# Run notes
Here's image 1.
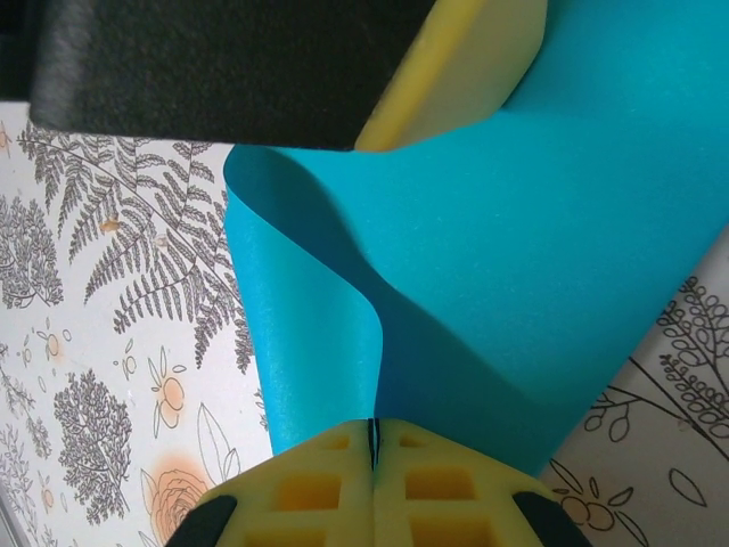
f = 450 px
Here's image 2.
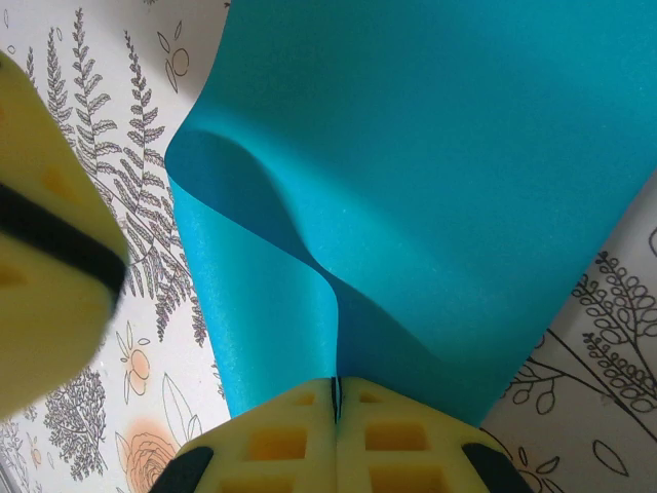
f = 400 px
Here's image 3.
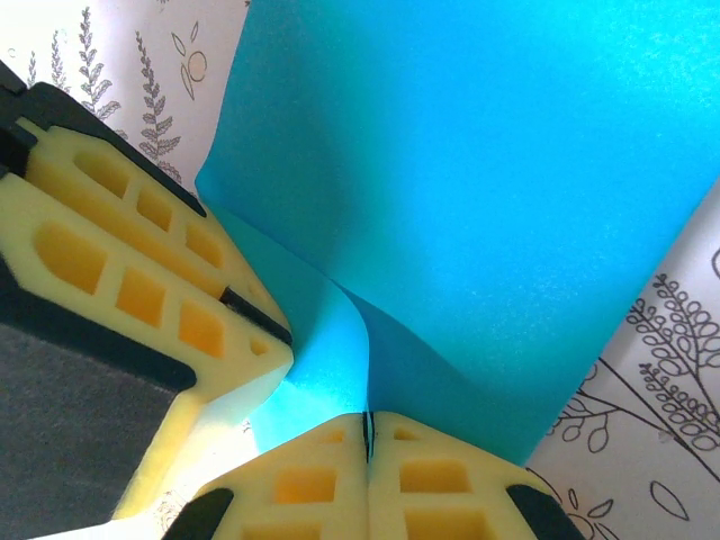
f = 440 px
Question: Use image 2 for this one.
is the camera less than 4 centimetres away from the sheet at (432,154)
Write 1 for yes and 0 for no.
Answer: 0

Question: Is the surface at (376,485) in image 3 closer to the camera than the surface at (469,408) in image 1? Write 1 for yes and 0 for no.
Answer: 1

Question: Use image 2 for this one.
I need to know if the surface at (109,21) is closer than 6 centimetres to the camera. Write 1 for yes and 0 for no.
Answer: 0

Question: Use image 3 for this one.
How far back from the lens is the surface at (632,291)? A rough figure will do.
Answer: 7 centimetres

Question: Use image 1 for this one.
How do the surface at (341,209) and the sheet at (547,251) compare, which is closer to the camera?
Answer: the sheet at (547,251)

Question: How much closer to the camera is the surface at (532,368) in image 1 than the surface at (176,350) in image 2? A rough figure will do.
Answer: 5 centimetres

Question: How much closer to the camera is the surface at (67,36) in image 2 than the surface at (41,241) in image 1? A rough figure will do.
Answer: 4 centimetres

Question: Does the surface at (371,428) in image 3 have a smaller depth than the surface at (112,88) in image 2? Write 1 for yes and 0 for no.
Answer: 1

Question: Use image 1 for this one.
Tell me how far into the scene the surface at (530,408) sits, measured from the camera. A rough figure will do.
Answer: 8 centimetres

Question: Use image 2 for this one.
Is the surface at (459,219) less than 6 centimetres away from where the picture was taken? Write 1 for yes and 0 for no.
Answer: 0

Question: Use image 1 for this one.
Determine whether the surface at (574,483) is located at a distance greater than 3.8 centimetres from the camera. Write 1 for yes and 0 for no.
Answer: 1

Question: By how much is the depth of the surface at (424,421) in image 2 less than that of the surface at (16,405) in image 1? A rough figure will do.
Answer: 14 centimetres

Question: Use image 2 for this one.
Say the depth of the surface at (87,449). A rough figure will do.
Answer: 17 centimetres

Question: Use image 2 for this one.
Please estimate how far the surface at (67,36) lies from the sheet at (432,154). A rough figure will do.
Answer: 14 centimetres

